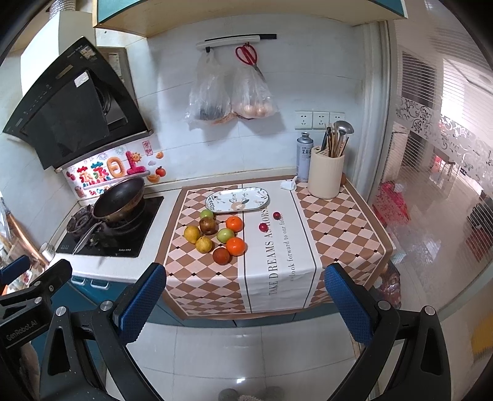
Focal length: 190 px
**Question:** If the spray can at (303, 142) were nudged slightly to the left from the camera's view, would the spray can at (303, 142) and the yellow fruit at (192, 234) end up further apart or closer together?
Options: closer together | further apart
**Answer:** closer together

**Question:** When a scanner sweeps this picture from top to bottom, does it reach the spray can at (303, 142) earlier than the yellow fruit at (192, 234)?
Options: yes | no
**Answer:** yes

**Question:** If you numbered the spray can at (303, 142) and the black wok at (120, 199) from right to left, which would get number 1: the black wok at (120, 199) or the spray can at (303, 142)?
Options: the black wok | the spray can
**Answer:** the spray can

